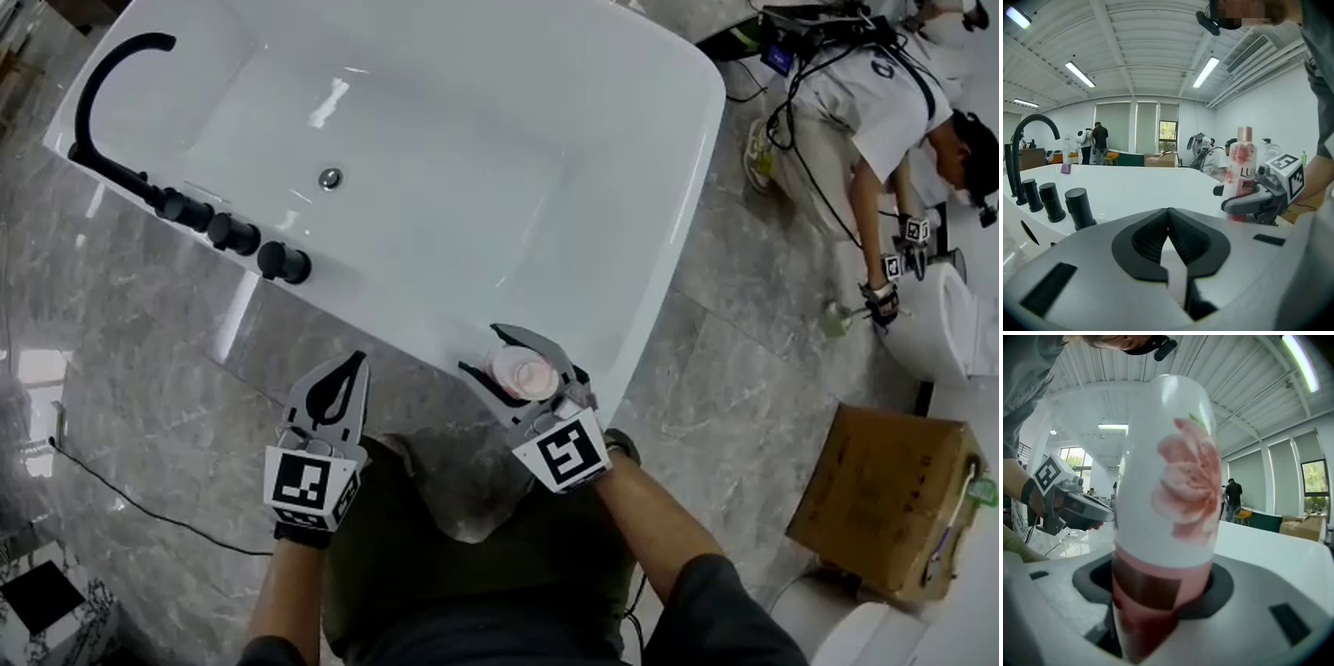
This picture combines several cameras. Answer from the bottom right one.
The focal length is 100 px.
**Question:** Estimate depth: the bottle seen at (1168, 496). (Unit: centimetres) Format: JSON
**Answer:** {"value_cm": 9.9}

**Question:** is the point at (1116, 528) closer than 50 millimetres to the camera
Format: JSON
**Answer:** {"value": false}

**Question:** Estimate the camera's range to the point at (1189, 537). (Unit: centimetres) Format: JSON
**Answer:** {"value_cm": 10.2}

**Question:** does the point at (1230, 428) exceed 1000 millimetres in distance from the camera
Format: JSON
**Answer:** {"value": true}

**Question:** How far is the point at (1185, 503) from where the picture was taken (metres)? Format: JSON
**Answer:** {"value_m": 0.101}

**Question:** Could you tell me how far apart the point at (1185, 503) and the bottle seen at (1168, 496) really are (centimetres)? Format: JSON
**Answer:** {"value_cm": 1.9}

